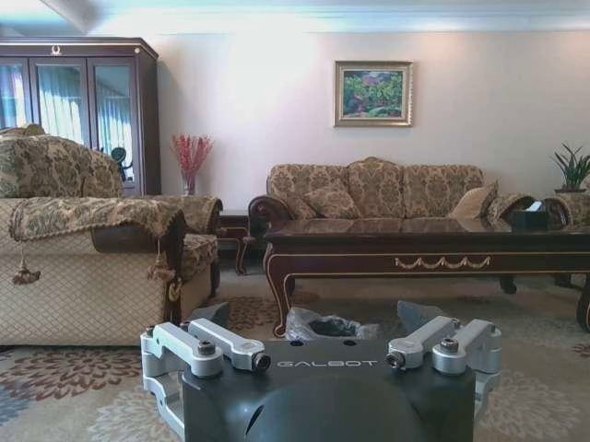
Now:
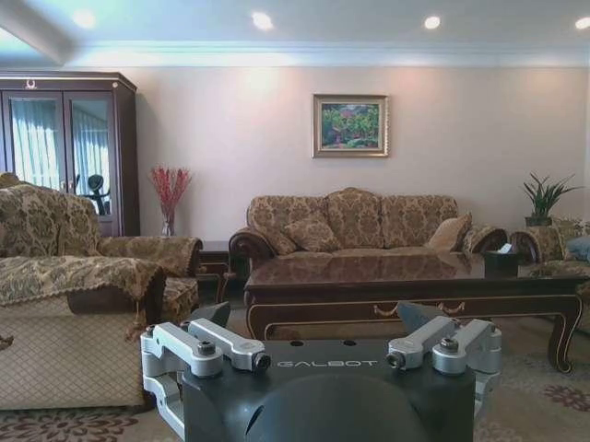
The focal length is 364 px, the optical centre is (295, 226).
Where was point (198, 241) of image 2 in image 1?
[218, 201]
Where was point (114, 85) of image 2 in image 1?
[136, 50]
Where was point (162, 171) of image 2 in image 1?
[183, 139]
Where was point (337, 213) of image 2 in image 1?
[358, 182]
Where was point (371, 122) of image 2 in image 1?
[395, 89]
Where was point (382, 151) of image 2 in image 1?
[405, 120]
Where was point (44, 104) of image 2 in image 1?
[69, 72]
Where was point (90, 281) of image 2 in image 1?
[113, 217]
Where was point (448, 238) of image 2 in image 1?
[472, 207]
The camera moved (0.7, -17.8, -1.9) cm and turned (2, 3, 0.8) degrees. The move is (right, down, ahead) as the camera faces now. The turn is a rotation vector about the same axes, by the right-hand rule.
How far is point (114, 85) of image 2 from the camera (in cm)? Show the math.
Same point in image 1: (136, 50)
Lens distortion: small
With the camera's turn undone = (136, 50) rotated by (-2, -3, -0.8) degrees = (113, 64)
Disparity in y = 64 - 85 = -21 px
Pixels from centre = 64 - 226 = -162 px
Depth = (focal length × move down - pixels from centre × move ahead) / disparity = (364 × (-17.8) - (-162) × (-1.9)) / (-21) = (-6479.2 - 307.8) / (-21) = -6787 / (-21) = 323.2 cm
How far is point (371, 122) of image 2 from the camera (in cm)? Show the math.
Same point in image 1: (395, 89)
Lens distortion: small
With the camera's turn undone = (395, 89) rotated by (-2, -3, -0.8) degrees = (372, 104)
Disparity in y = 104 - 122 = -18 px
Pixels from centre = 104 - 226 = -122 px
Depth = (focal length × move down - pixels from centre × move ahead) / disparity = (364 × (-17.8) - (-122) × (-1.9)) / (-18) = (-6479.2 - 231.8) / (-18) = -6711 / (-18) = 372.8 cm
